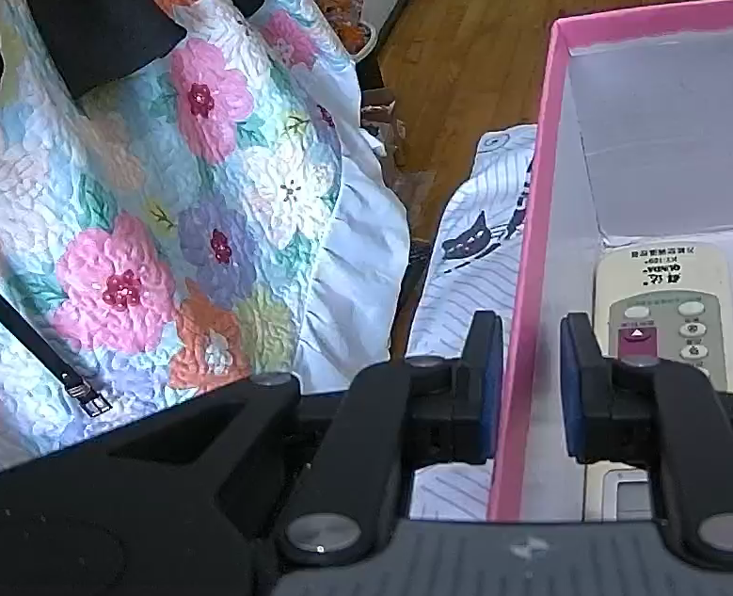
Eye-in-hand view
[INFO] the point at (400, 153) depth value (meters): 1.630
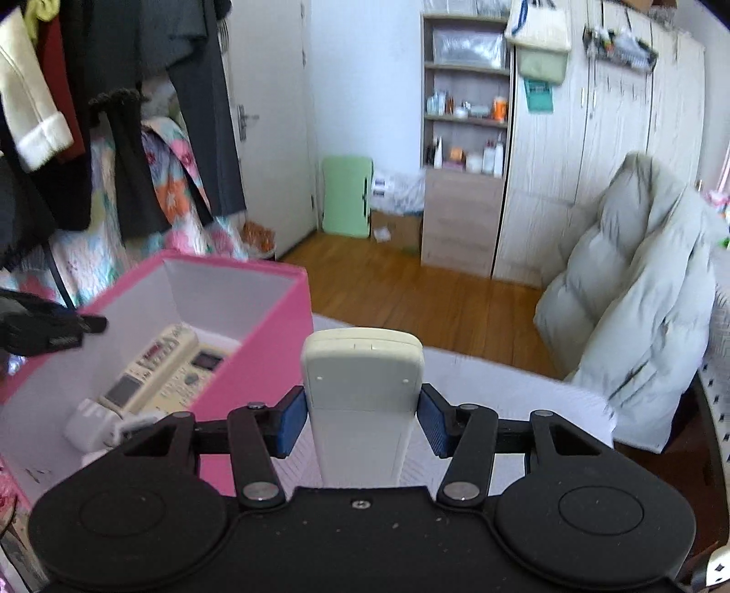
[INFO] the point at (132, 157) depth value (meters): 0.768
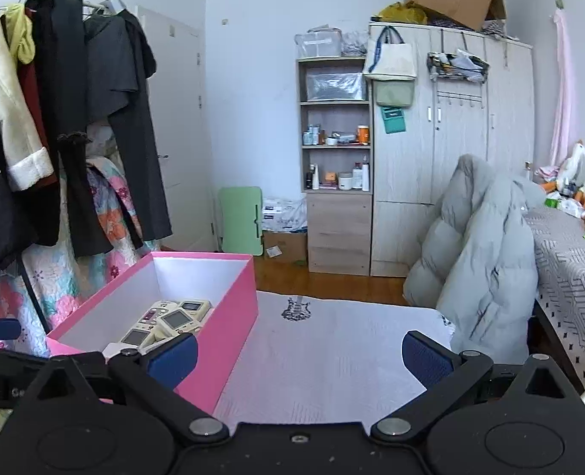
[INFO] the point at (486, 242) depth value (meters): 0.734
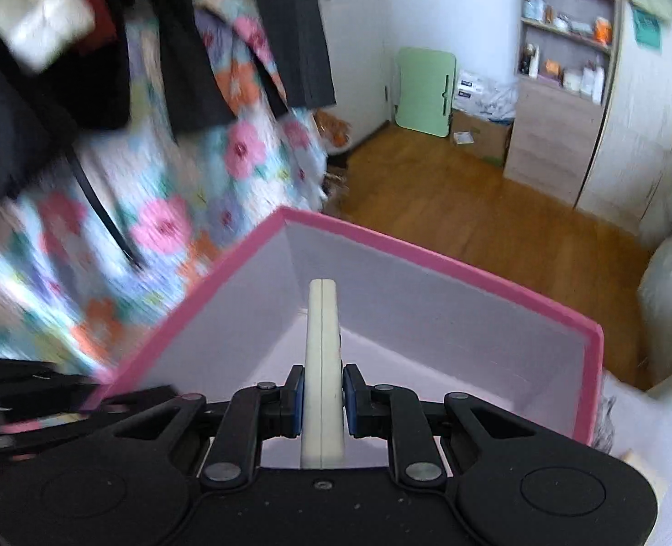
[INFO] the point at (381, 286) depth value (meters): 0.211
